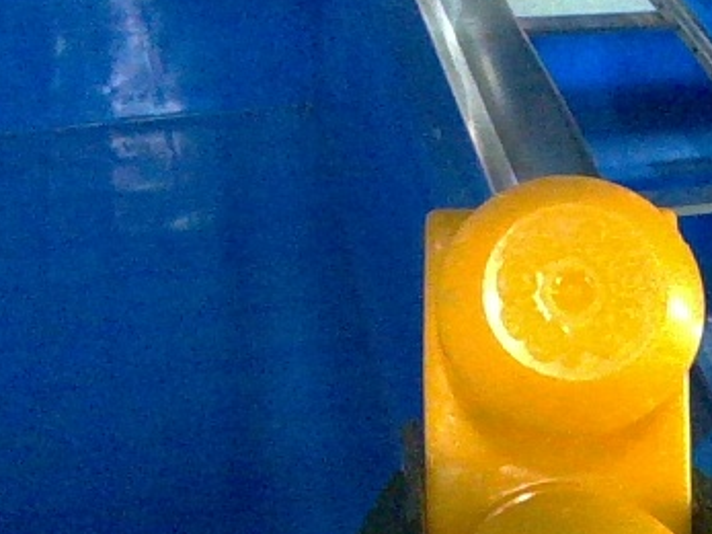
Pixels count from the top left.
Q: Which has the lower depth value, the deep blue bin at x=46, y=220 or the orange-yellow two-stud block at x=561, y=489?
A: orange-yellow two-stud block
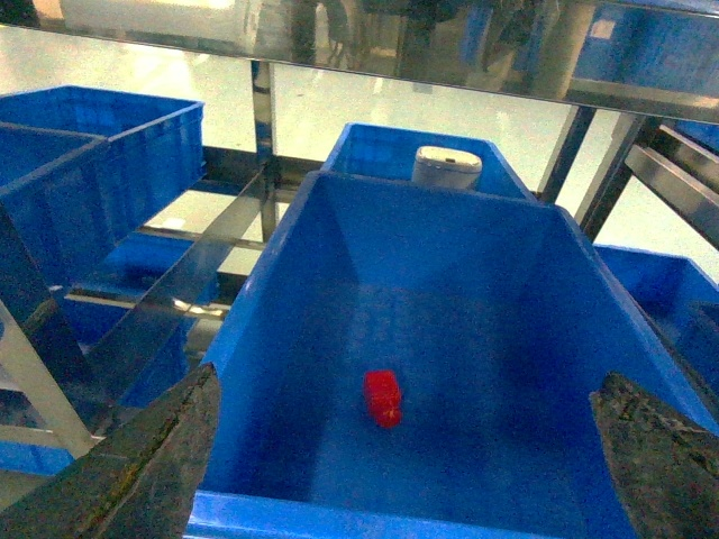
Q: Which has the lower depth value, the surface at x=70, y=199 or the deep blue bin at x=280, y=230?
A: deep blue bin at x=280, y=230
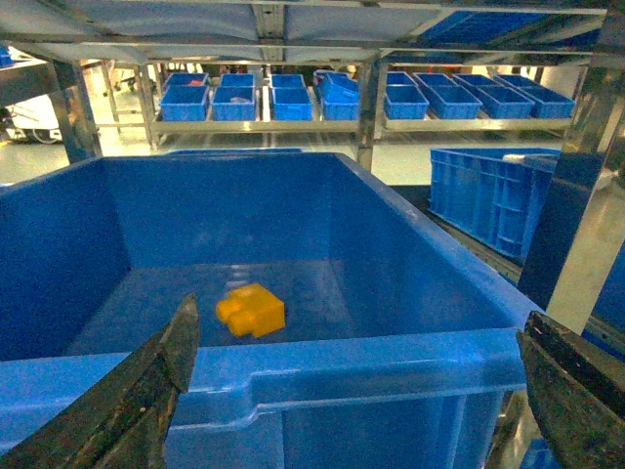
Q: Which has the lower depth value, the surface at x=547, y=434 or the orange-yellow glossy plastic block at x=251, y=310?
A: surface at x=547, y=434
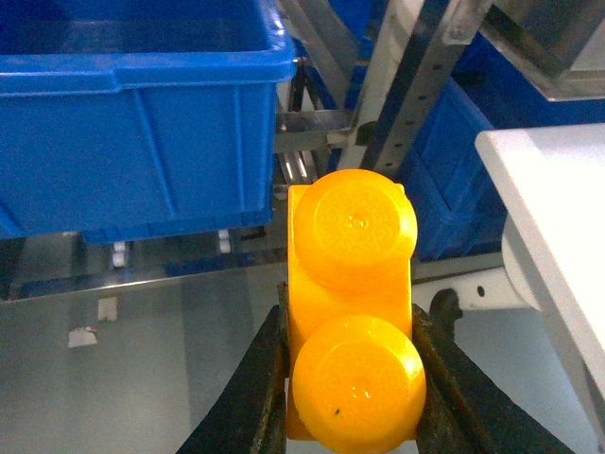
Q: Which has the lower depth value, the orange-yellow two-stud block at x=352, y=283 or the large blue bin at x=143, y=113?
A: orange-yellow two-stud block
